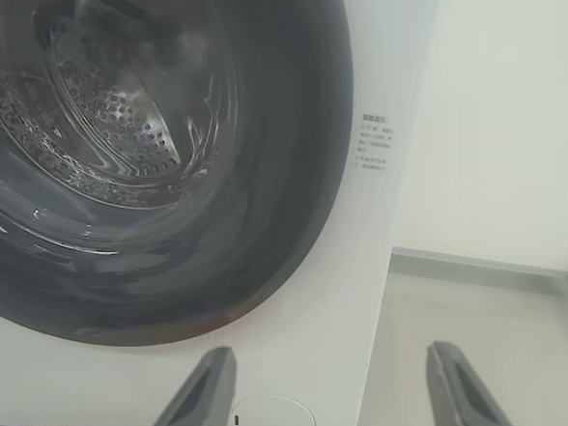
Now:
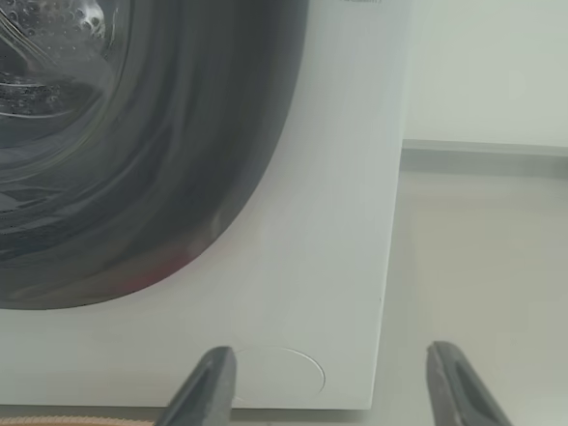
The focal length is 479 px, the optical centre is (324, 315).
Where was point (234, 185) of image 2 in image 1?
[272, 268]
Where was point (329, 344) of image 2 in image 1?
[320, 397]
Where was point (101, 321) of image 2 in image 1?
[142, 361]
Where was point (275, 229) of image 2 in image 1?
[291, 302]
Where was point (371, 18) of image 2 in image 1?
[373, 175]
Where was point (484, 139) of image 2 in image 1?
[456, 251]
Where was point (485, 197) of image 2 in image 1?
[454, 299]
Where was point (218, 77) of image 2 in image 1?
[275, 202]
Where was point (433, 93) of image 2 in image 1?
[416, 211]
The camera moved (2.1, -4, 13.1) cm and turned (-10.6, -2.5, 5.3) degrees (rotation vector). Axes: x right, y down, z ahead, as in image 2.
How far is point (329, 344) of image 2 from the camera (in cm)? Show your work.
Same point in image 1: (320, 397)
Lens distortion: small
Without the rotation = (320, 397) rotated by (10.6, 2.5, -5.3) degrees = (344, 307)
Disparity in y = 307 - 344 = -37 px
Pixels from centre = 307 - 315 = -8 px
Depth = (focal length · move down - pixels from centre · move ahead) / disparity = (479 · (-4) - (-8) · 13.1) / (-37) = (-1916 - (-104.8)) / (-37) = -1811.2 / (-37) = 49.0 cm
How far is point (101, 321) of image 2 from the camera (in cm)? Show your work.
Same point in image 1: (142, 361)
Lens distortion: small
Without the rotation = (142, 361) rotated by (10.6, 2.5, -5.3) degrees = (167, 288)
Disparity in x = 167 - 101 = 66 px
Pixels from centre = 167 - 324 = -157 px
Depth = (focal length · move right - pixels from centre · move ahead) / disparity = (479 · 2.1 - (-157) · 13.1) / 66 = (1005.9 - (-2056.7)) / 66 = 3062.6 / 66 = 46.4 cm
